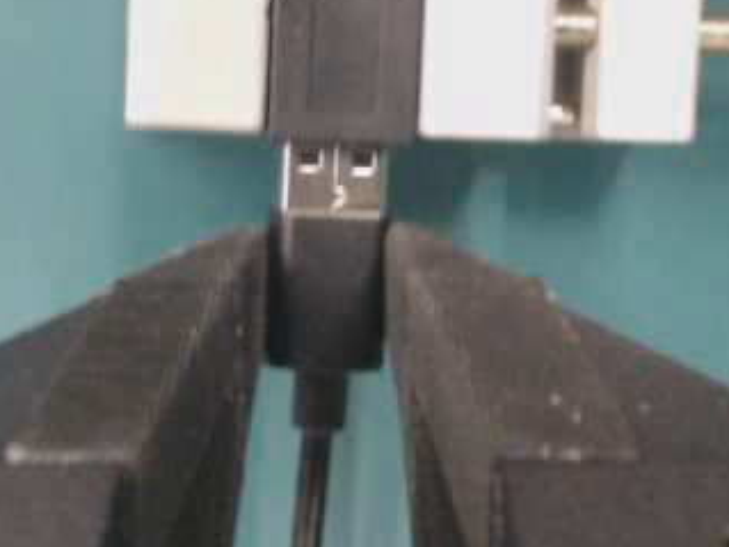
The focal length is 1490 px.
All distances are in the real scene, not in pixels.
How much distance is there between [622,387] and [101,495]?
3.6cm

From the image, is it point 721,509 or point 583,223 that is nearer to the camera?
point 721,509

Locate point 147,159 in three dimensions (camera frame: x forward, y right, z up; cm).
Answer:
(18.2, -2.7, 1.4)

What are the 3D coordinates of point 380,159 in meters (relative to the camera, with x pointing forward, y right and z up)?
(0.170, 0.002, 0.013)

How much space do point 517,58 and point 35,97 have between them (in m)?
0.06

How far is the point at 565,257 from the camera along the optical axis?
19.1 centimetres

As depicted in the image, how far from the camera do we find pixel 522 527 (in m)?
0.08

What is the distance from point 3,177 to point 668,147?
0.08 meters

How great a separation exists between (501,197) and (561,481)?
0.357ft

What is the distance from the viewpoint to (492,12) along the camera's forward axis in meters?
0.16

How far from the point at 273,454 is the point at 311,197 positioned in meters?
0.04

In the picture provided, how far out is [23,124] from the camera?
17.9cm

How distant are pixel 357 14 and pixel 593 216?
4.3 centimetres

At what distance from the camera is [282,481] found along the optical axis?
18.8cm

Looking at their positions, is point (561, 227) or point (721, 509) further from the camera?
point (561, 227)

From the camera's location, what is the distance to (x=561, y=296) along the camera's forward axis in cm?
19.2

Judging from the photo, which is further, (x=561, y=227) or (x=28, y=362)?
(x=561, y=227)

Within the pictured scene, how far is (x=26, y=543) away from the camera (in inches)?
2.98

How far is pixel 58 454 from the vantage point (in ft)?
0.28

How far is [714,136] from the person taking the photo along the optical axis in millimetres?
192

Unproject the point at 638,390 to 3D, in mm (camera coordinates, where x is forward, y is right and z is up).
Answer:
(98, 18, -8)
